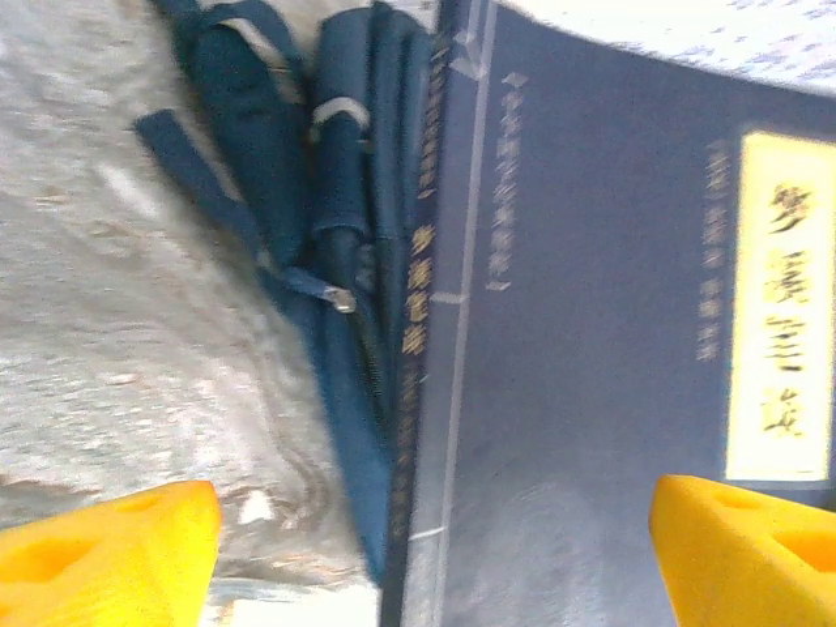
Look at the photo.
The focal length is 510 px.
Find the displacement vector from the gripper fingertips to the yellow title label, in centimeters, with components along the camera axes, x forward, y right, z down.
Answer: (4.1, 9.3, -3.0)
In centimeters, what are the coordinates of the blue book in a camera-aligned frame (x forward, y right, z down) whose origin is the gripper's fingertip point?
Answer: (3.2, 4.7, -4.8)
